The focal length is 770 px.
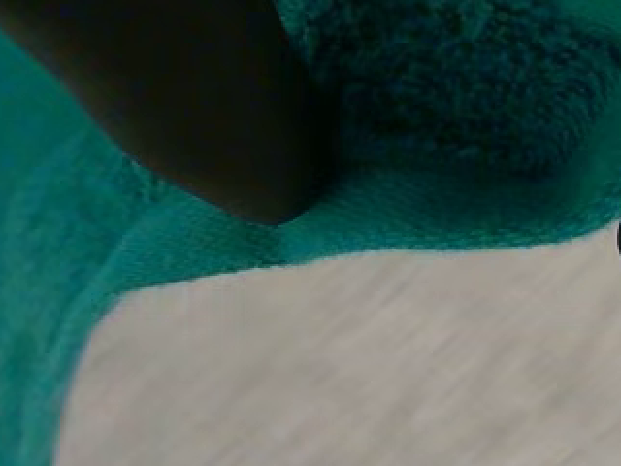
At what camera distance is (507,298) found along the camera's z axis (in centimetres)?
50.3

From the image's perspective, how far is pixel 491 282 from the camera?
505mm

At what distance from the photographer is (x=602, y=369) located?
488mm

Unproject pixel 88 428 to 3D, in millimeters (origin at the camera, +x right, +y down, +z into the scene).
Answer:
(-155, 138, 564)

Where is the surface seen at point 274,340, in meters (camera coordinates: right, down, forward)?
(-0.024, 0.076, 0.547)

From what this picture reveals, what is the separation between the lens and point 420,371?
0.52 metres

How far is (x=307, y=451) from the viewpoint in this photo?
536mm

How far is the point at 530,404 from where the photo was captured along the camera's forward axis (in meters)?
0.50

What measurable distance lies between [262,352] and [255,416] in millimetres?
45

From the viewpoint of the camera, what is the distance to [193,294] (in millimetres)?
558

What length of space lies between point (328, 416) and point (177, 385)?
110mm

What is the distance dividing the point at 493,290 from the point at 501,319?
2.0 centimetres

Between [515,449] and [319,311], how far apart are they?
0.16 metres

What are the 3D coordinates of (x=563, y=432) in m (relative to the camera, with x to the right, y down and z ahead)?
(0.170, 0.134, 0.493)

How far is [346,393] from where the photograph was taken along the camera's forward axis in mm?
528

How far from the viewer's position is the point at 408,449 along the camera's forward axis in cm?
51.4
